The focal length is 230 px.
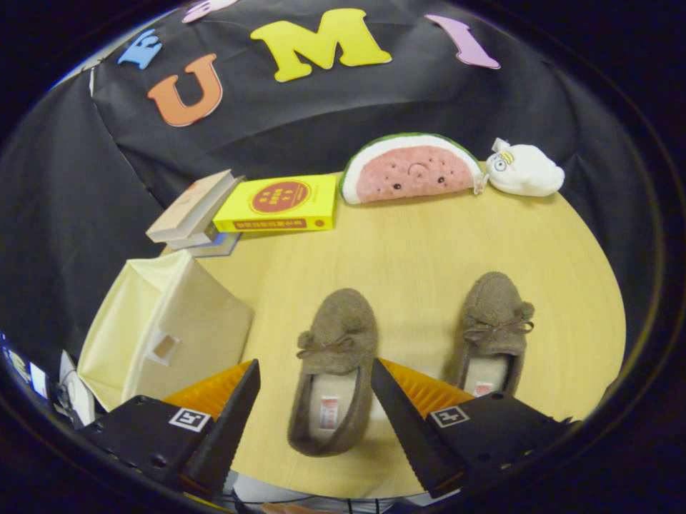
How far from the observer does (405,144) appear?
39.6 cm

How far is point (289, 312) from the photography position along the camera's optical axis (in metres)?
0.33

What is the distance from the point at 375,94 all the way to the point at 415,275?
0.62 m

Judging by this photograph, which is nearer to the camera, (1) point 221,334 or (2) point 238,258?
(1) point 221,334

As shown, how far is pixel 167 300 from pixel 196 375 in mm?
112

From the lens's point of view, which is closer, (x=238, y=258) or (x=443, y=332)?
(x=443, y=332)

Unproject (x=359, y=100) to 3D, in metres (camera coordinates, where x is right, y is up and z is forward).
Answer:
(0.064, 0.543, 0.537)

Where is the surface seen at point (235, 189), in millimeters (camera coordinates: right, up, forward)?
(-276, 205, 530)

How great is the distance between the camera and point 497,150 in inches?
15.75

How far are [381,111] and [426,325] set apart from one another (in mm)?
677

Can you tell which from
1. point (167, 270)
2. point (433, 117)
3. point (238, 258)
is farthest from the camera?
point (433, 117)

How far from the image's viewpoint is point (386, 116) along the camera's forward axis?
22.58 inches

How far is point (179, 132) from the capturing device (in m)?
0.58

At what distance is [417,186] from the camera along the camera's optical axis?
0.43m

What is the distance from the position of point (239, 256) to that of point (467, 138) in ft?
2.65

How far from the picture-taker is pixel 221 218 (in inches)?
17.45

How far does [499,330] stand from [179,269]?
1.144ft

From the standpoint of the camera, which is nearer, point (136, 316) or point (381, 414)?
point (381, 414)

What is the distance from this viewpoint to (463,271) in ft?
1.05

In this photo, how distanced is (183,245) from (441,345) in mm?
574

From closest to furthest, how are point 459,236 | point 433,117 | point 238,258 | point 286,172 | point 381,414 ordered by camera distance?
1. point 381,414
2. point 459,236
3. point 238,258
4. point 433,117
5. point 286,172

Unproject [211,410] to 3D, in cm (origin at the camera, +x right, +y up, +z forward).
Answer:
(-5.4, -7.7, 6.4)

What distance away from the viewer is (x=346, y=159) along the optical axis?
70.8cm
